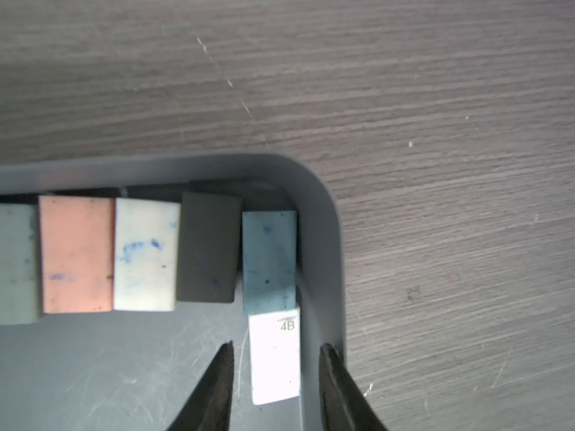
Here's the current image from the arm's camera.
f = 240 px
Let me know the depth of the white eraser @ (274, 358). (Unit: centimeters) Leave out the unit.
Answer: 11.5
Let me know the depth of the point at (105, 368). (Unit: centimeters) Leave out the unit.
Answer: 11.2
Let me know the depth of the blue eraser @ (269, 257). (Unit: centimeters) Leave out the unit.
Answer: 10.8
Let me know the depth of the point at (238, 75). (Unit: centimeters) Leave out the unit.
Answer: 10.8
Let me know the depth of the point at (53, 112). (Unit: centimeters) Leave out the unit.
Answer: 9.7
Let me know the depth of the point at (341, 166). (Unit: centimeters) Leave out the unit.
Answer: 12.1
